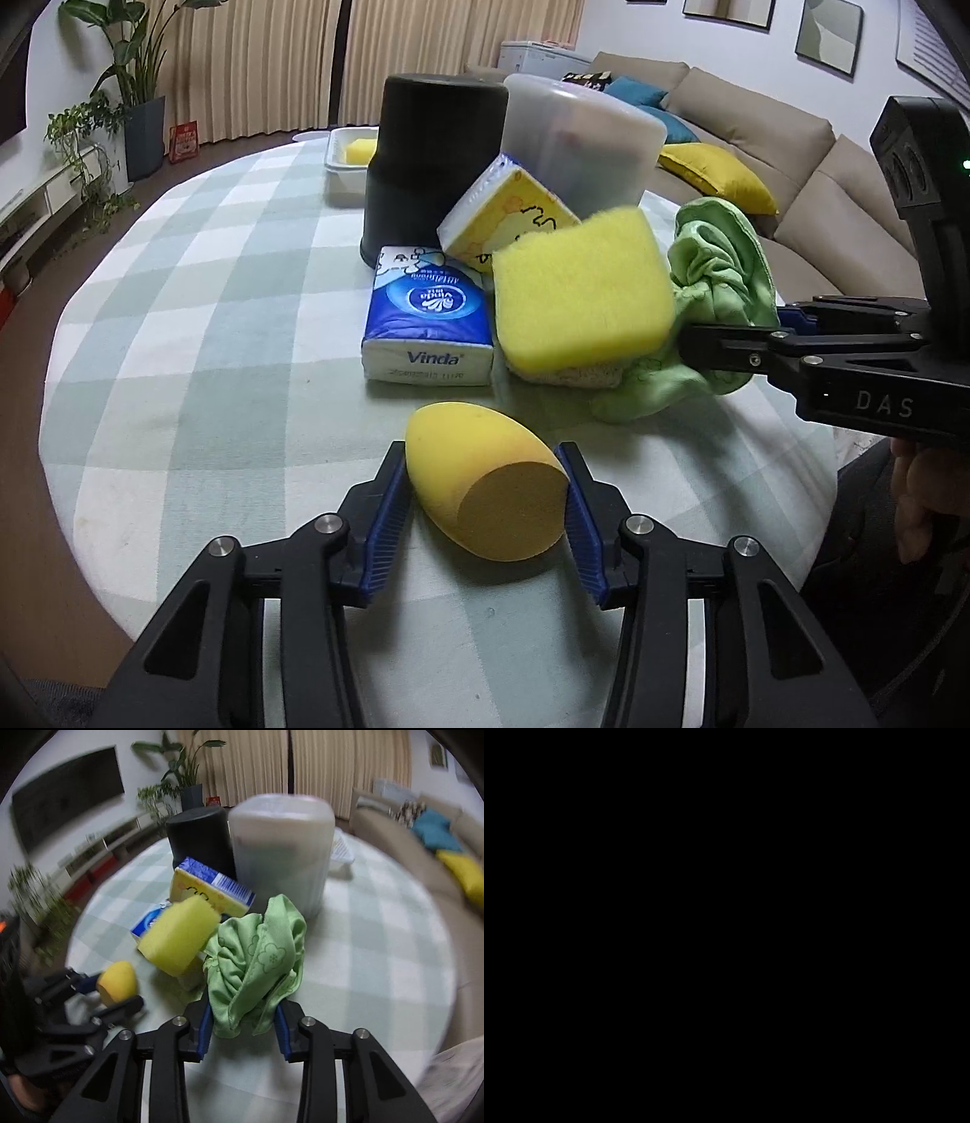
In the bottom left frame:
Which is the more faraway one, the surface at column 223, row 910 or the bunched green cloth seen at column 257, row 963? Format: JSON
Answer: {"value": "surface at column 223, row 910"}
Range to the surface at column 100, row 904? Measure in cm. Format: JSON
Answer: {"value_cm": 27.4}
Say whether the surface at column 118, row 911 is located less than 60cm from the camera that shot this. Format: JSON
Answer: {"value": true}
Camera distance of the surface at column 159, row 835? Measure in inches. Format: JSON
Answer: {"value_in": 75.5}
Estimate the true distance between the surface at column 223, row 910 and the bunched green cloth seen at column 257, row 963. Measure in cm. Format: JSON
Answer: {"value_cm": 8.7}
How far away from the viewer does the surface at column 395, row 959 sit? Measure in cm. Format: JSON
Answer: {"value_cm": 15.6}
